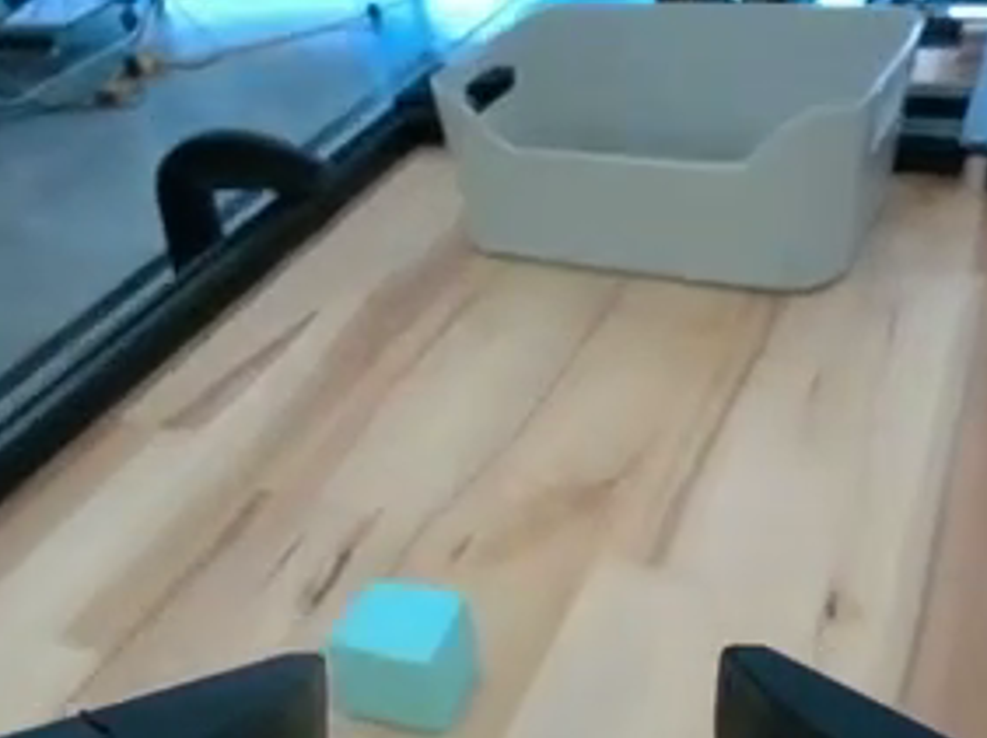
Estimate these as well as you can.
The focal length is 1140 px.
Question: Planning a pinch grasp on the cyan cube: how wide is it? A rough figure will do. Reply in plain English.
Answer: That'd be about 0.04 meters.

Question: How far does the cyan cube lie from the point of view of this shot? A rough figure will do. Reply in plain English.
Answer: Looks like 0.31 meters.

